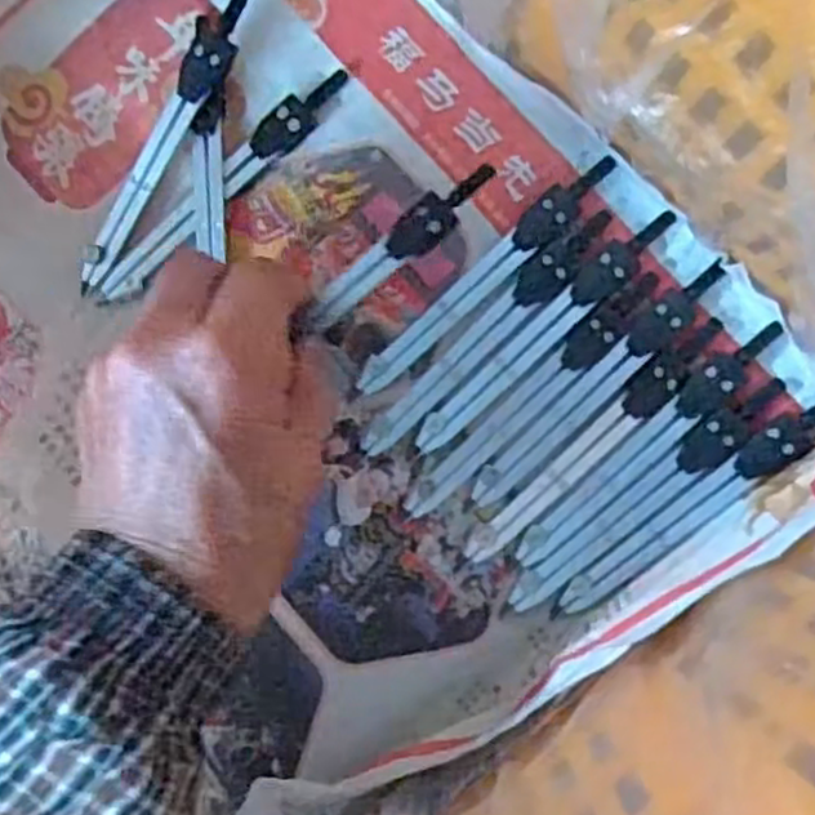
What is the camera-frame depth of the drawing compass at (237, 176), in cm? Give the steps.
Edges: (105, 304), (342, 68)
Real size parallel to the image plane: about 11.5 cm
Apparent size = sqrt((342 - 105)^2 + (304 - 68)^2) = 334 px
Focal length: about 980 px
Distance from the camera = focal length * real size / apparent size = 980 * 11.5 / 334 = 33.7 cm
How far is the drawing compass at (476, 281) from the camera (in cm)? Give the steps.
Edges: (361, 394), (611, 155)
Real size parallel to the image plane: about 11.6 cm
Apparent size = sqrt((611 - 361)^2 + (394 - 155)^2) = 346 px
Distance from the camera = focal length * real size / apparent size = 980 * 11.6 / 346 = 32.9 cm
